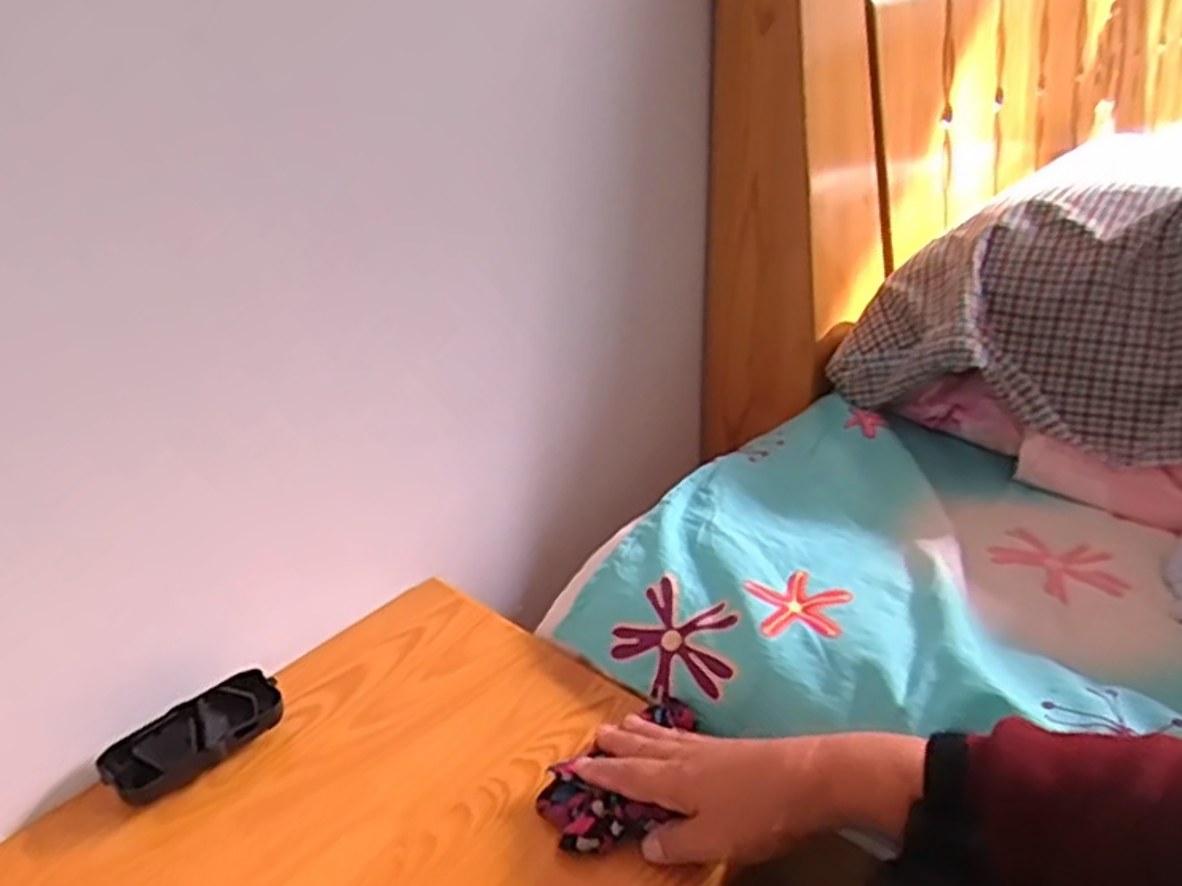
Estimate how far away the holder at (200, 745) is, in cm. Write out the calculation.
Edges: (104, 783), (275, 679)
True size ≈ 12.9 cm
Size in pixels = √((275 - 104)² + (783 - 679)²) = 200 px
Focal length ≈ 890 px
Distance from the camera = focal length × true size / size in pixels = 890 × 12.9 / 200 = 57.4 cm
